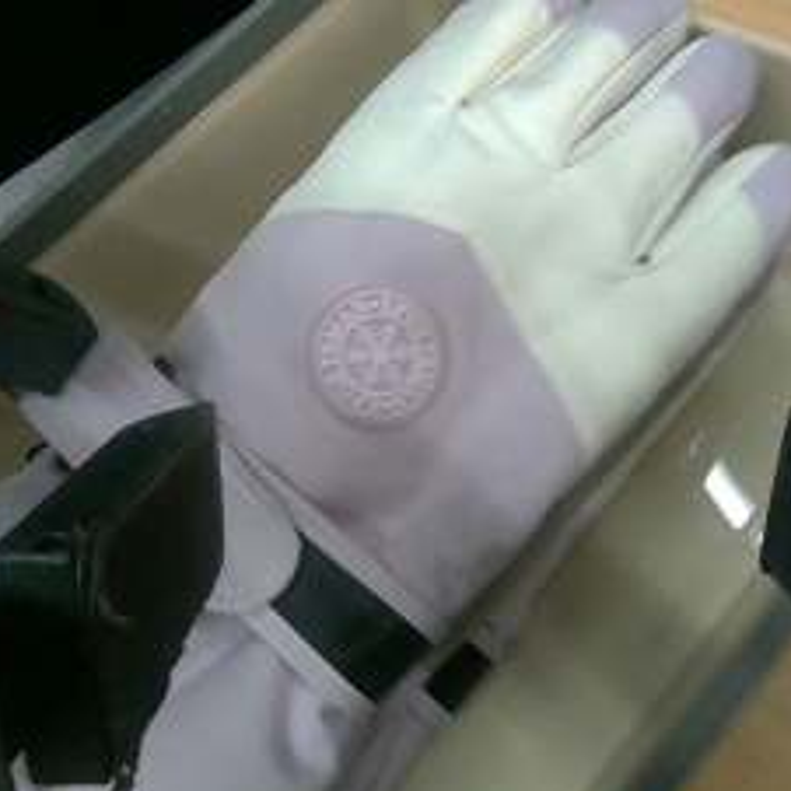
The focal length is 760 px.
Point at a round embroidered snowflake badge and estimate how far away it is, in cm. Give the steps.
Position in the image: (376, 341)
Endpoints: (378, 292), (378, 425)
Span in pixels = 425 - 292 = 133 px
Physical span ≈ 2.8 cm
Depth = focal length × physical span / span in pixels = 760 × 2.8 / 133 = 16.0 cm
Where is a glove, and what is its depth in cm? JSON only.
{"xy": [505, 264], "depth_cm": 16.6}
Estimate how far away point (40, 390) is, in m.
0.139
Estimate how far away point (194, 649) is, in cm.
14.7
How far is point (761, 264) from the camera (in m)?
0.177
